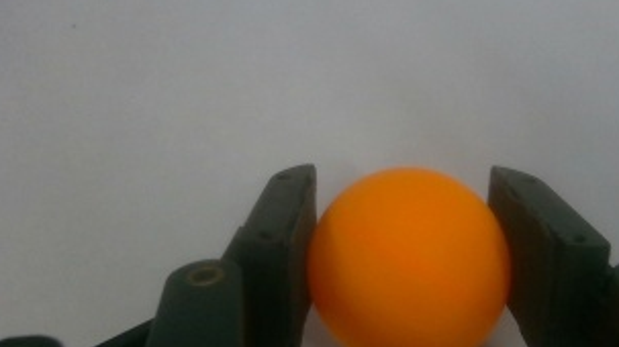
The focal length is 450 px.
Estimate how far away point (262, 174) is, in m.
0.126
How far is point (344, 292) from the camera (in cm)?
7.2
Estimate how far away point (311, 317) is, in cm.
9.7
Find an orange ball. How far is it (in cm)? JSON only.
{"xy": [407, 266], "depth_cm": 6.9}
